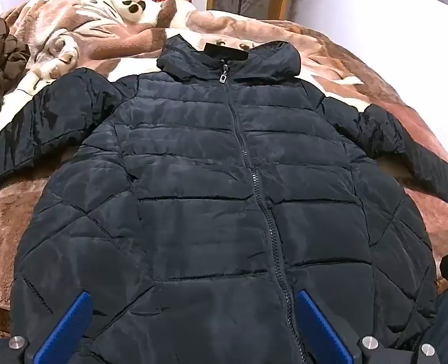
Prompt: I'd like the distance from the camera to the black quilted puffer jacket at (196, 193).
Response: The camera is 10 inches from the black quilted puffer jacket at (196, 193).

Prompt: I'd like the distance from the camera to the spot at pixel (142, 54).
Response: The camera is 25 inches from the spot at pixel (142, 54).

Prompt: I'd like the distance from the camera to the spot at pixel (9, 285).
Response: The camera is 6 inches from the spot at pixel (9, 285).

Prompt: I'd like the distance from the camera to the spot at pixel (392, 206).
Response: The camera is 11 inches from the spot at pixel (392, 206).

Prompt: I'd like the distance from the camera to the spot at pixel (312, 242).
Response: The camera is 9 inches from the spot at pixel (312, 242).

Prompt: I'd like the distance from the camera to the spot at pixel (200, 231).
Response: The camera is 9 inches from the spot at pixel (200, 231).

